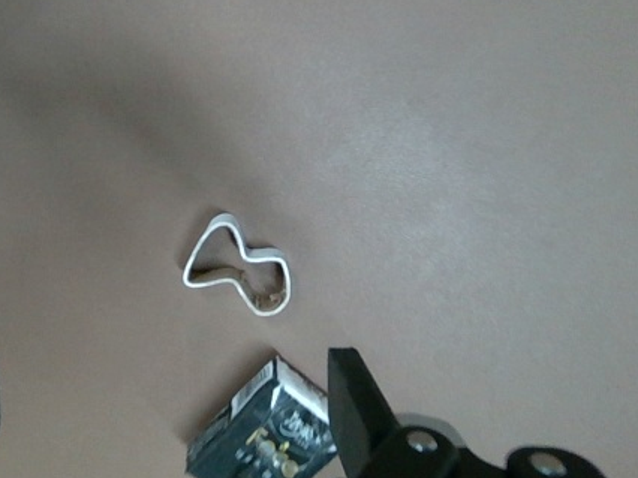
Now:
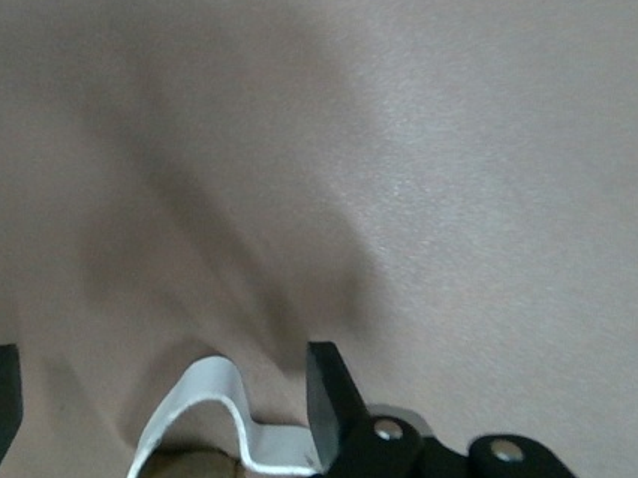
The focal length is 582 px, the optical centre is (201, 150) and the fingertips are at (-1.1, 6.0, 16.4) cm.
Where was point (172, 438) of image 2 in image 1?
[205, 261]
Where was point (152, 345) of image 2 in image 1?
[189, 212]
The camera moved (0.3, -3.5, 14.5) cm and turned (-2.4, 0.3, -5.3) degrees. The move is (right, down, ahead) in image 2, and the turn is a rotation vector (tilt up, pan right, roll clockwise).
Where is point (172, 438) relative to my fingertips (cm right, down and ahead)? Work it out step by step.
Same point in image 1: (205, 261)
Lens distortion: small
Without the rotation = (205, 261) rotated by (2.4, -0.3, 5.3) degrees = (193, 236)
Shift in y = 236 - 438 = -202 px
Pixels from centre = 236 - 150 = 86 px
Depth = (focal length * move down - pixels from centre * move ahead) / shift = (582 * (-3.5) - 86 * 14.5) / (-202) = (-2037 - 1247) / (-202) = -3284 / (-202) = 16.3 cm
Right of the camera = (x - centre x) * depth / focal length = (172 - 201) * 16.3 / 582 = -0.8 cm
Down from the camera = (y - centre y) * depth / focal length = (438 - 150) * 16.3 / 582 = 8.1 cm
From the fingertips = (right, down, depth) - fingertips = (-0.8, 8.1, 16.3) - (-1.1, 6.0, 16.4) = (0.3, 2.1, -0.1) cm
If I closed now, would that point be between the fingertips? no
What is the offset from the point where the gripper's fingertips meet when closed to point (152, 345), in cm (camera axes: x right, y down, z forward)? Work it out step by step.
Same point in image 1: (189, 212)
Lens distortion: small
Without the rotation = (189, 212) rotated by (2.4, -0.3, 5.3) degrees = (181, 186)
Shift in y = 186 - 345 = -159 px
Pixels from centre = 186 - 150 = 36 px
Depth = (focal length * move down - pixels from centre * move ahead) / shift = (582 * (-3.5) - 36 * 14.5) / (-159) = (-2037 - 522) / (-159) = -2559 / (-159) = 16.1 cm
Right of the camera = (x - centre x) * depth / focal length = (152 - 201) * 16.1 / 582 = -1.4 cm
Down from the camera = (y - centre y) * depth / focal length = (345 - 150) * 16.1 / 582 = 5.4 cm
From the fingertips = (right, down, depth) - fingertips = (-1.4, 5.4, 16.1) - (-1.1, 6.0, 16.4) = (-0.3, -0.6, -0.3) cm
If I closed now, would that point be between the fingertips? yes
